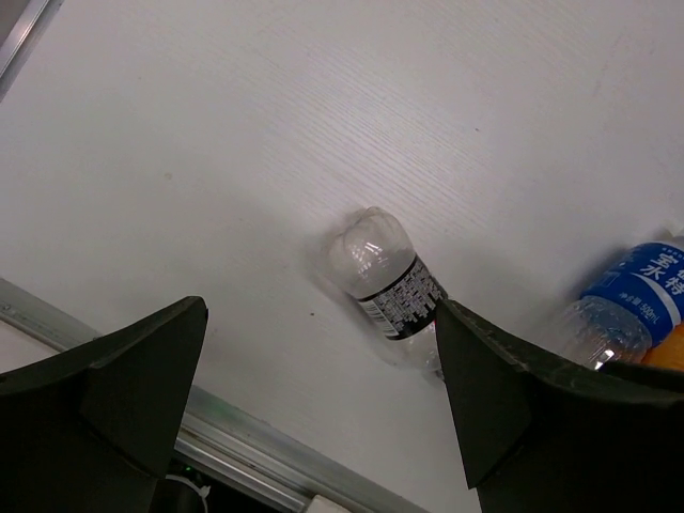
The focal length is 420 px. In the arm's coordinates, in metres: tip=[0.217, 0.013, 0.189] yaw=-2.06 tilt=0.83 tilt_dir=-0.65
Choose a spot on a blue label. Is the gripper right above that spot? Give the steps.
Blue label: at (644, 282)
Spot straight below the gripper: (289, 267)
Offset right in the image ≈ 0.267 m
Offset up in the image ≈ -0.012 m
Image right, in the arm's axes = (cos(yaw), sin(yaw)) = (cos(-2.06), sin(-2.06)) = (-0.470, -0.883)
Image up, in the arm's axes = (-sin(yaw), cos(yaw)) = (0.883, -0.470)
Move = offset right * image right + offset up * image up = 0.267 * (-0.470, -0.883) + (-0.012) * (0.883, -0.470) = (-0.136, -0.230) m
Goal = tip + move = (0.217, 0.013) + (-0.136, -0.230) = (0.081, -0.217) m
Length of the move = sqrt((-0.136)^2 + (-0.230)^2) = 0.267 m
Lined up (within 0.02 m)? 0.267 >= 0.02, so no
